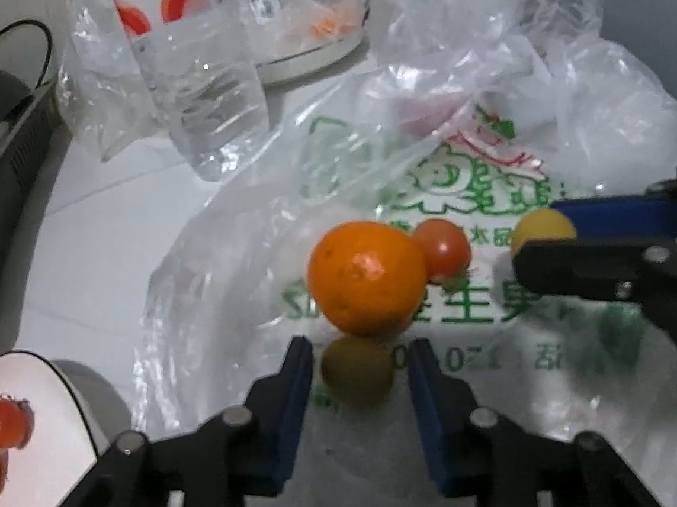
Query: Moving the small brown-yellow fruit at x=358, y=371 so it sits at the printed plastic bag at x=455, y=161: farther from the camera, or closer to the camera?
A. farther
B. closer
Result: A. farther
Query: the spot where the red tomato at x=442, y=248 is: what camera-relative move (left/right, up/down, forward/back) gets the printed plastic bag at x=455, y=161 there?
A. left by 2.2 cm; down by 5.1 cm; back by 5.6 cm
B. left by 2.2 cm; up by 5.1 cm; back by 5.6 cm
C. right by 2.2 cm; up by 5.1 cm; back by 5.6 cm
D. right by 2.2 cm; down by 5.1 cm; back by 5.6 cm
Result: A. left by 2.2 cm; down by 5.1 cm; back by 5.6 cm
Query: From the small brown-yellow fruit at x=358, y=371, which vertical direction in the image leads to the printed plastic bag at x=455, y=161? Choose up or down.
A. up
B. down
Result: A. up
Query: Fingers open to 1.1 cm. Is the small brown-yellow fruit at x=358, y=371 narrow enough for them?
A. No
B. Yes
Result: A. No
